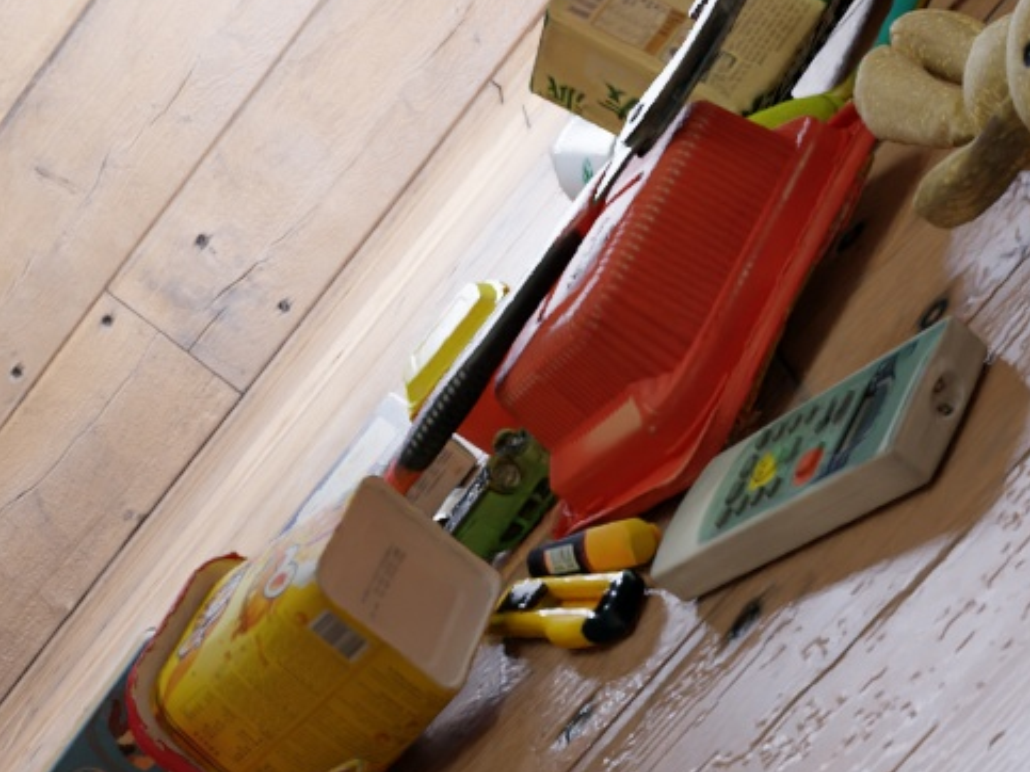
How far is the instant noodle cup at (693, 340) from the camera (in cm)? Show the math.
Edge pixels: (835, 114), (575, 526)
Physical span ≈ 19.5 cm
Span in pixels = √((835 - 575)² + (526 - 114)²) = 487 px
Focal length ≈ 1960 px
Distance = focal length · physical span / span in pixels = 1960 · 19.5 / 487 = 78.5 cm
